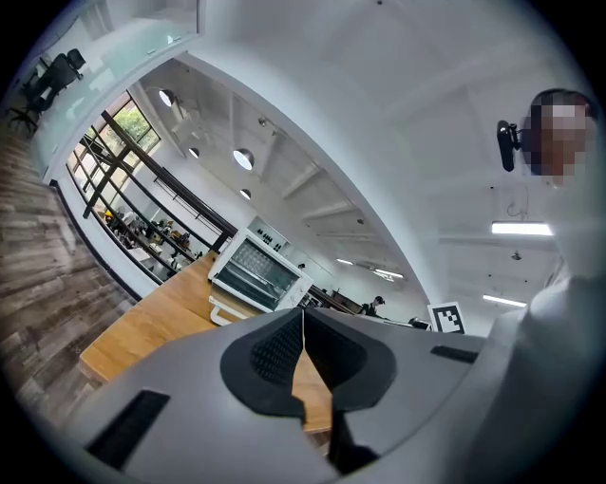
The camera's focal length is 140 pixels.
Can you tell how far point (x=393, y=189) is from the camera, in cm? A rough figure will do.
That's 183 cm.

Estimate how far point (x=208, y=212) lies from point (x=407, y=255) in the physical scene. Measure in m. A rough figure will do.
2.61 m or so.

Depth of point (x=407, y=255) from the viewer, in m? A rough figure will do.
I'd estimate 1.98 m.

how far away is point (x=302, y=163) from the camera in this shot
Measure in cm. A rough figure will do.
396 cm from the camera.

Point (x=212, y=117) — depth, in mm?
Approximately 3415 mm.

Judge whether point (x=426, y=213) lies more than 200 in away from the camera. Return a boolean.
false

